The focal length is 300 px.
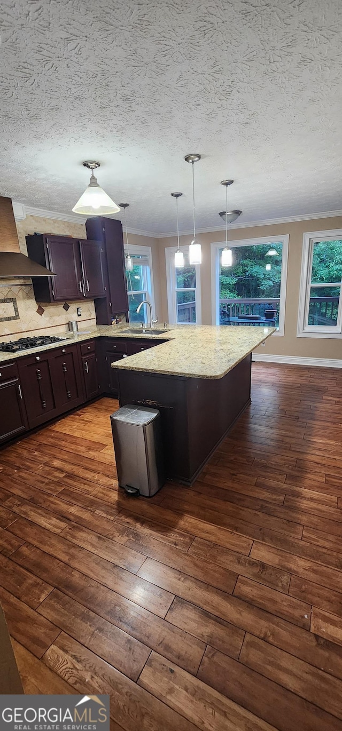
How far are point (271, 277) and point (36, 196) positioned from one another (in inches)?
157

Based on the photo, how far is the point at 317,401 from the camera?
3.82m

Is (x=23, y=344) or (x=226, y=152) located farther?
(x=23, y=344)

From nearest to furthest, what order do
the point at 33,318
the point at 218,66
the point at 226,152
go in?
the point at 218,66 < the point at 226,152 < the point at 33,318

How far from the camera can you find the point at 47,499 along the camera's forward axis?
2.29 m

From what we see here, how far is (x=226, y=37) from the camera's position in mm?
1234

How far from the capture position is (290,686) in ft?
3.85

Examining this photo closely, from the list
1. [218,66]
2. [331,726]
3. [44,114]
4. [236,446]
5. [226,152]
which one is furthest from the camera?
[236,446]

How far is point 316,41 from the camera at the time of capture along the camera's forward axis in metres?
1.28

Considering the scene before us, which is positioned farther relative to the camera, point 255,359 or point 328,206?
point 255,359

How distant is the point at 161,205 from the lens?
395 cm

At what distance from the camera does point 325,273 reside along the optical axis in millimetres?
5078

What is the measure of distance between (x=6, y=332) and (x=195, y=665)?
11.4 ft

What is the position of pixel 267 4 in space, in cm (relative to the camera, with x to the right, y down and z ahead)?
(35, -130, 110)

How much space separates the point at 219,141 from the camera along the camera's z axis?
2.15 m

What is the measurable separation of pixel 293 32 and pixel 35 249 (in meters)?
3.18

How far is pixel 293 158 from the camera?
8.30ft

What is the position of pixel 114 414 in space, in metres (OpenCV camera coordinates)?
(-0.42, 0.36, 2.27)

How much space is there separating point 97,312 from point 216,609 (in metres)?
4.06

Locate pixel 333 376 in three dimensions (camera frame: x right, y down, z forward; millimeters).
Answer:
(2546, 172, 4785)

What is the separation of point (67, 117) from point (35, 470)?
2581mm

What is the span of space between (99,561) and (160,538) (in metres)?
0.37

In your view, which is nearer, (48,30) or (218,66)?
(48,30)
